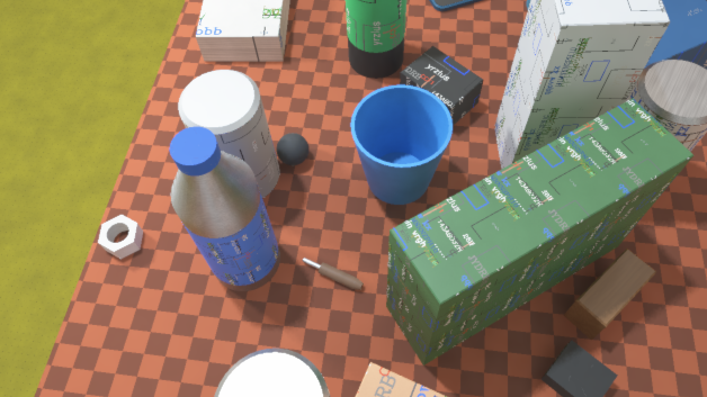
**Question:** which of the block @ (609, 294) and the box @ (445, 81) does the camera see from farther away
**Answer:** The box

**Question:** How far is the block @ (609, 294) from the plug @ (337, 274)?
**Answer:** Roughly 0.220 m

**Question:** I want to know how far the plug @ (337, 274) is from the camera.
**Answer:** Roughly 0.519 m

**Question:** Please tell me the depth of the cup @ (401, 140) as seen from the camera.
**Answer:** Roughly 0.571 m

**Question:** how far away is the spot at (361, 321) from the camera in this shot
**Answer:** Roughly 0.509 m

